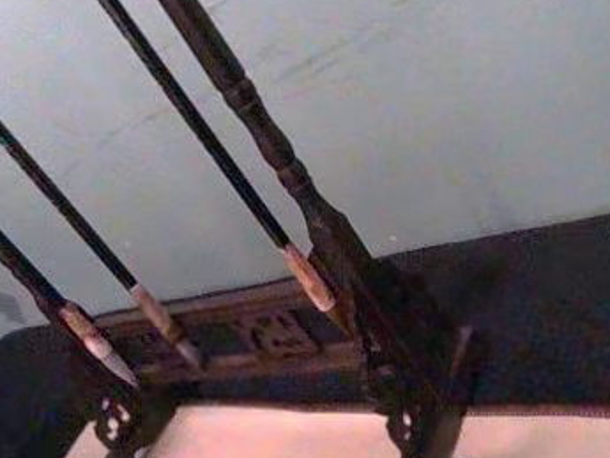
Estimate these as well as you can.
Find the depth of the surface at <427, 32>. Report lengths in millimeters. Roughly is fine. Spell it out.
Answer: four hundred eight millimetres
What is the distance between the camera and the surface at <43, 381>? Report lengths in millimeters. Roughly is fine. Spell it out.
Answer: seven hundred thirty-seven millimetres
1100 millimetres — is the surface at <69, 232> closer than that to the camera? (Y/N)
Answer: Y
